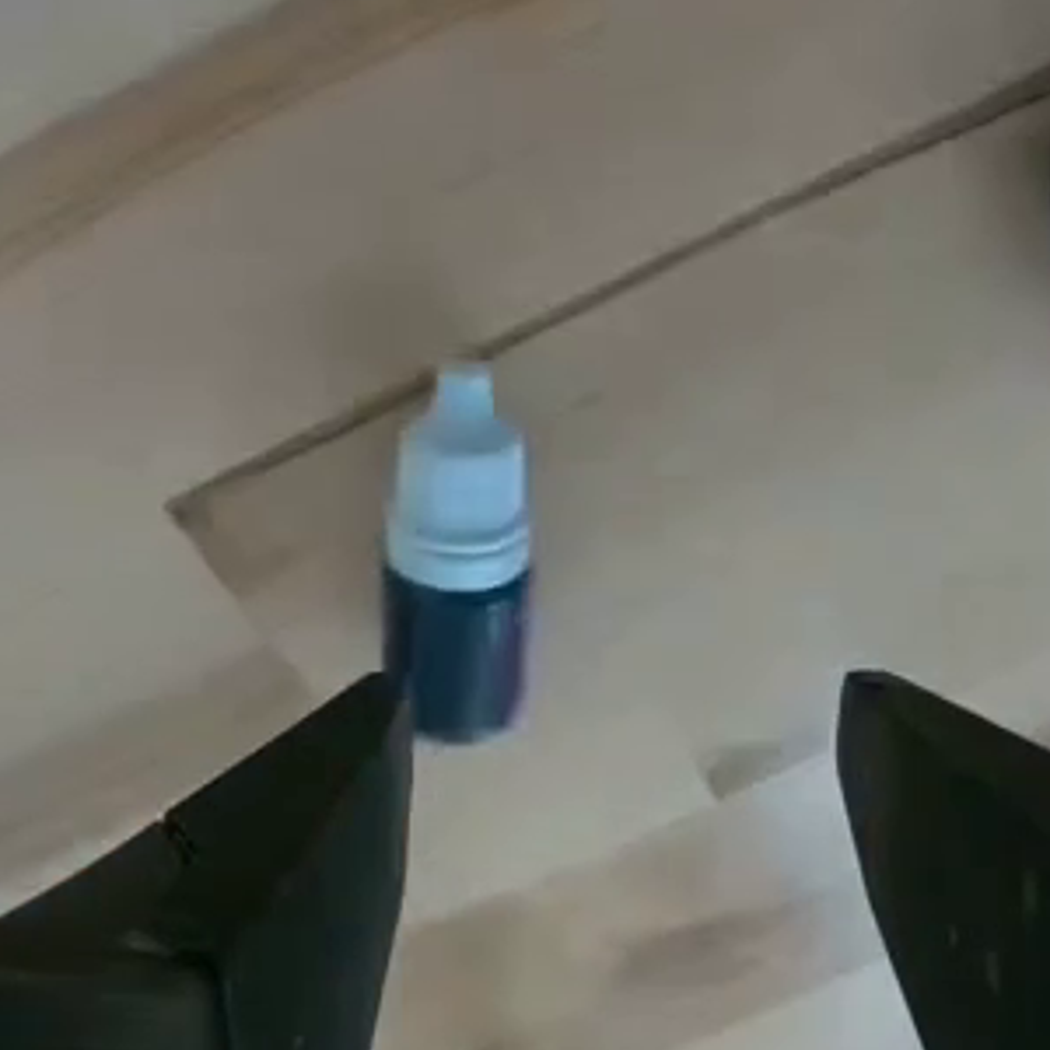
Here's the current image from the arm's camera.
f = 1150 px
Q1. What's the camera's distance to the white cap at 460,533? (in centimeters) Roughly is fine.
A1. about 14 cm

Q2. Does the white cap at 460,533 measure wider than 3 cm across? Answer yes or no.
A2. no

